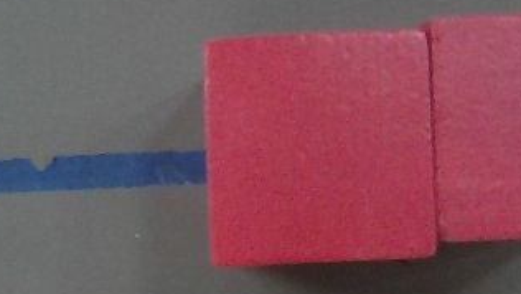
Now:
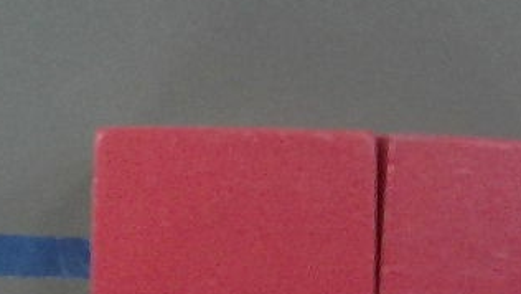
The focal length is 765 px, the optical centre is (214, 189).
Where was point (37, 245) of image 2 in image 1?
[138, 159]
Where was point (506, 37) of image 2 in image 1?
out of view
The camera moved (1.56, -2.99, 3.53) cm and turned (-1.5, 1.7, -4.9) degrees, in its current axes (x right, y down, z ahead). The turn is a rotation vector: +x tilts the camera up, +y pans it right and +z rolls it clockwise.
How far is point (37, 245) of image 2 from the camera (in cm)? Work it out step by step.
In image 1: (138, 159)
Lens distortion: small
With the camera's turn undone = (138, 159) rotated by (1.5, -1.7, 4.9) degrees = (119, 131)
Disparity in y = 131 − 245 = -114 px
Pixels from centre = 131 − 189 = -58 px
Depth = (focal length × move down − pixels from centre × move ahead) / disparity = (765 × (-2.99) − (-58) × 3.53) / (-114) = (-2287.35 − (-204.74)) / (-114) = -2082.61 / (-114) = 18.3 cm
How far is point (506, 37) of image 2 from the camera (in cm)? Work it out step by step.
In image 1: out of view, so can't triangulate
Depth ≈ 18.6 cm
